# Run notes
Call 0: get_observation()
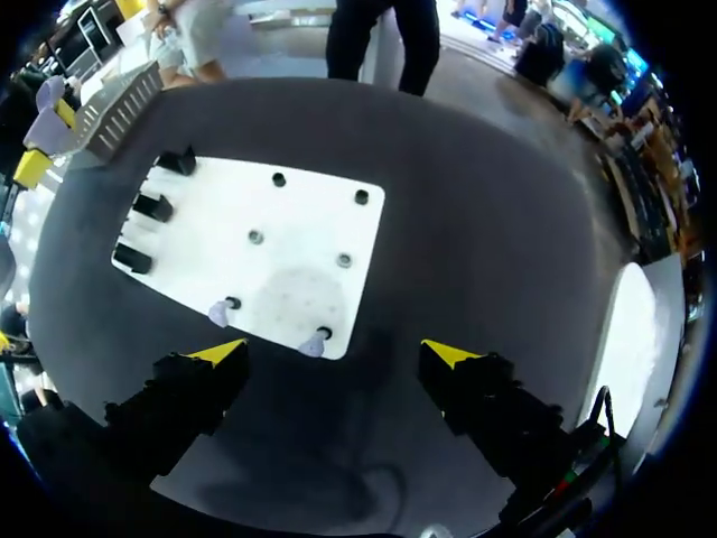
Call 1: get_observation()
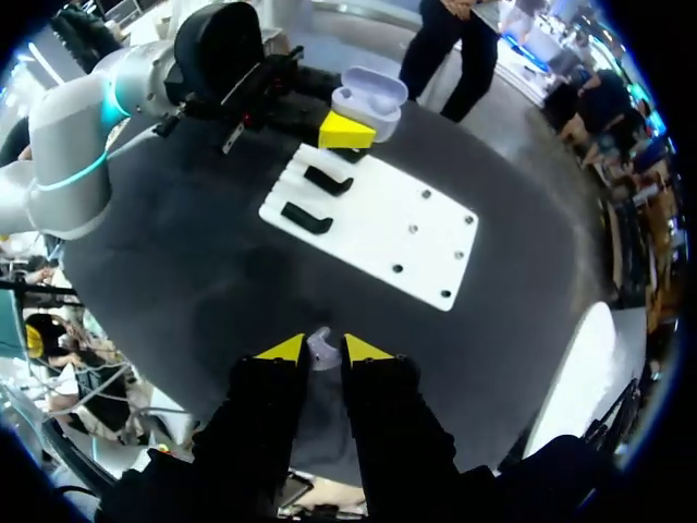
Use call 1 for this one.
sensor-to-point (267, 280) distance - 284 millimeters.
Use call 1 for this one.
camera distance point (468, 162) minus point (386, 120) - 196 millimeters.
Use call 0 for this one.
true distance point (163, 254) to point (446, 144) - 335 millimeters.
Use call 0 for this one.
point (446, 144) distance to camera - 233 millimeters.
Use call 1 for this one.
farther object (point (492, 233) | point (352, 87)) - Point (492, 233).
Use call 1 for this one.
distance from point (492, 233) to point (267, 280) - 347 millimeters.
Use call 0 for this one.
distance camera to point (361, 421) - 166 millimeters.
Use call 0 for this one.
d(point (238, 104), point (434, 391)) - 365 millimeters.
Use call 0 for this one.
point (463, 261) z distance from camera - 199 millimeters.
